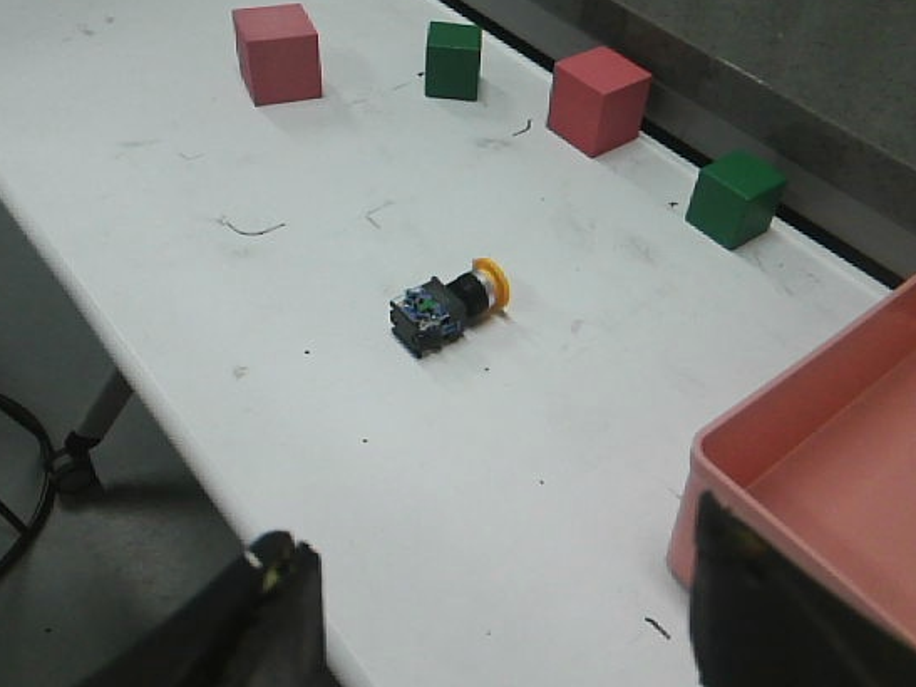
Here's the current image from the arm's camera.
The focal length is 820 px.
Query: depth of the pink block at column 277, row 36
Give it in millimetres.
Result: 686 mm from the camera.
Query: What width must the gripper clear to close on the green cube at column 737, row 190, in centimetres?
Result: Around 6.4 cm across.
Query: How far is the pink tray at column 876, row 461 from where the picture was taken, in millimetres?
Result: Close to 504 mm.
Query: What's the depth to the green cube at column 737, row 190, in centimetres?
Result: Looks like 61.0 cm.
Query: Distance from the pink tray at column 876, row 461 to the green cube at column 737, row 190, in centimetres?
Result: I'd say 22.1 cm.
